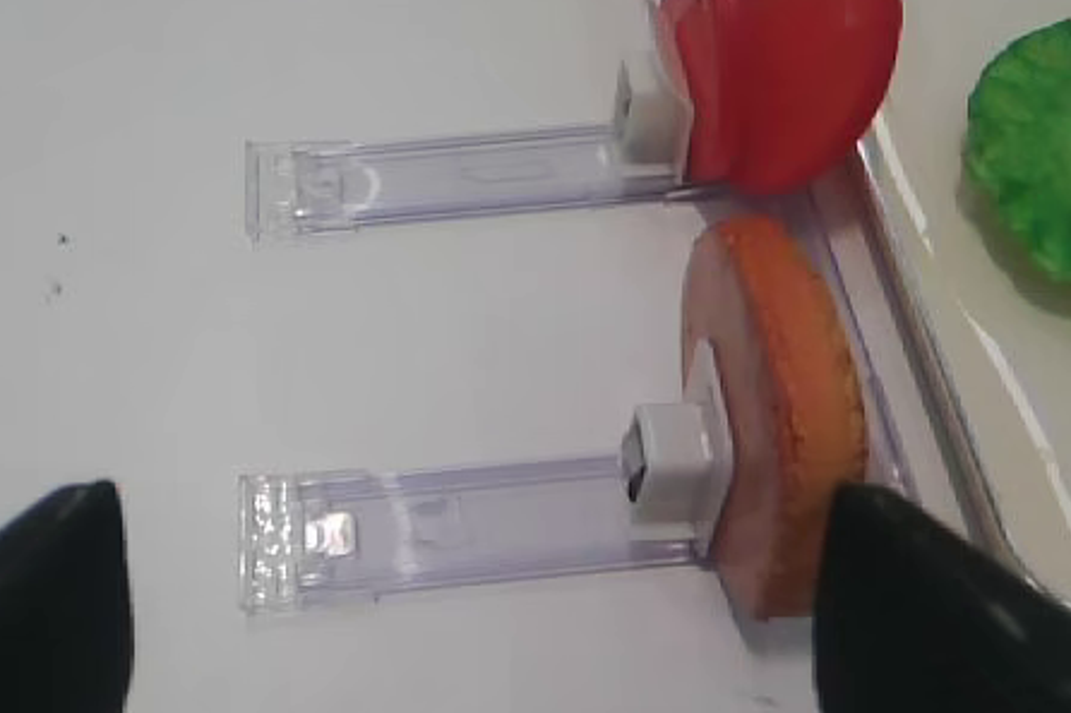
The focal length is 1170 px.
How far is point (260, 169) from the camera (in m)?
0.405
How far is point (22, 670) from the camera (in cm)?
10.3
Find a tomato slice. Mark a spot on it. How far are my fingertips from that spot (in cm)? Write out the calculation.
Where the fingertips would meet: at (473, 527), depth ≈ 12.1 cm
Tomato slice: at (822, 8), depth ≈ 32.7 cm
Forward = object depth - fingertip depth = 32.7 - 12.1 = 20.6 cm
Right of the fingertips ≈ 9.8 cm
Down from the fingertips ≈ -9.6 cm
Distance = √(forward² + right² + down²) = √(20.6² + 9.8² + (-9.6)²) = 24.7 cm
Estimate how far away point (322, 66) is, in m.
0.433
